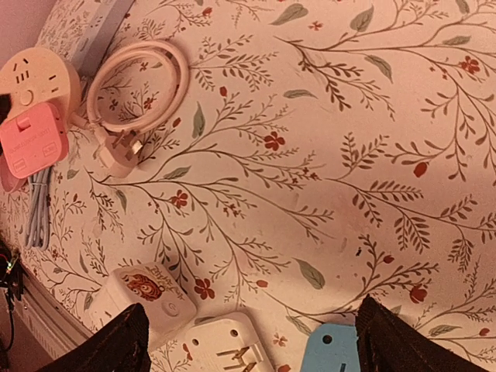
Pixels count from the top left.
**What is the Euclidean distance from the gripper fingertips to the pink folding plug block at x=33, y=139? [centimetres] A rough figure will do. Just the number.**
22

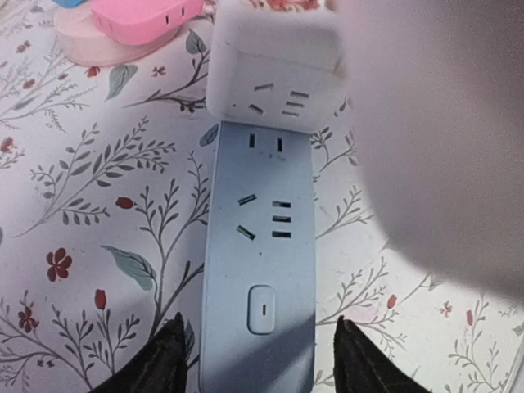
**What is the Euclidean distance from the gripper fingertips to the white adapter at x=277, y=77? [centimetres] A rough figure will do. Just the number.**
9

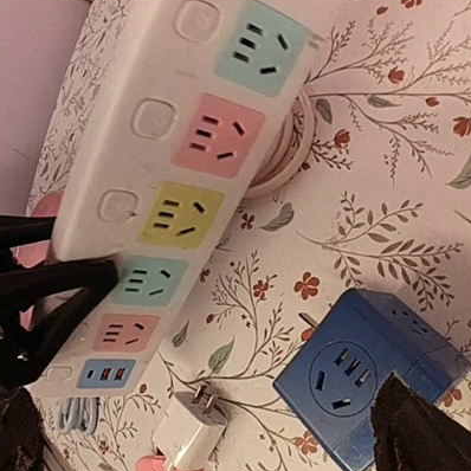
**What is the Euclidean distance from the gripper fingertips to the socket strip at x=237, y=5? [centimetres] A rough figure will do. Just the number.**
14

